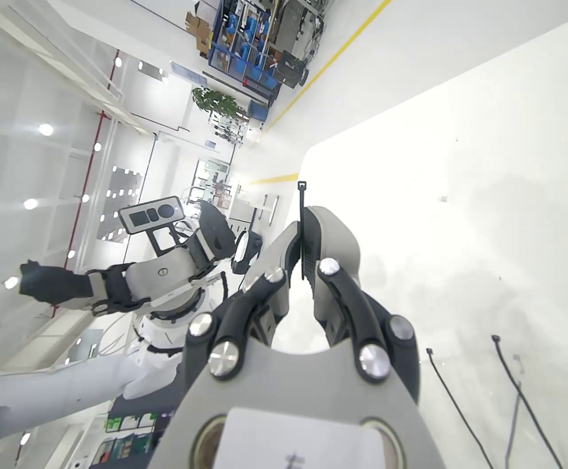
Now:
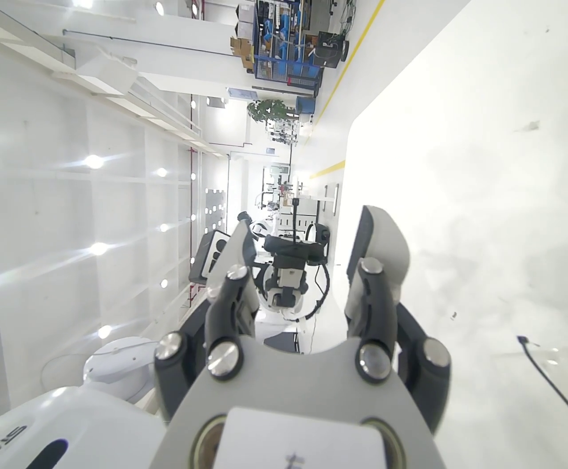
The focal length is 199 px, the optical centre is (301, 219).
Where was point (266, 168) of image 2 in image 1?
[201, 162]
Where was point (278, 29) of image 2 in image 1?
[243, 28]
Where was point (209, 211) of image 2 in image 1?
[112, 195]
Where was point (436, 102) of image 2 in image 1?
[385, 159]
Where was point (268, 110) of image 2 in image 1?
[216, 102]
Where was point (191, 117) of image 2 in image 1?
[111, 75]
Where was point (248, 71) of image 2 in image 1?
[202, 54]
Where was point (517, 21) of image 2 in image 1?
[445, 125]
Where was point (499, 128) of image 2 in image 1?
[425, 194]
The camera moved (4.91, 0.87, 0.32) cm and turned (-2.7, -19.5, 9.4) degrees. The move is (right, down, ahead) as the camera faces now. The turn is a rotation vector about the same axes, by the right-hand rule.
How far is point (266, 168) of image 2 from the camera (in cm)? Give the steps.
In image 1: (201, 162)
Lens distortion: small
Corrected for the turn = (201, 162) rotated by (2.7, 19.5, -9.4) degrees = (267, 169)
Parallax in x = 267 - 266 = 1 px, too small to triangulate
Estimated depth ≈ 714.6 cm
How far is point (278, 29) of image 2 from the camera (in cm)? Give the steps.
In image 1: (243, 28)
Lens distortion: small
Corrected for the turn = (243, 28) rotated by (2.7, 19.5, -9.4) degrees = (281, 29)
Parallax in x = 281 - 278 = 3 px, too small to triangulate
Estimated depth ≈ 376.6 cm
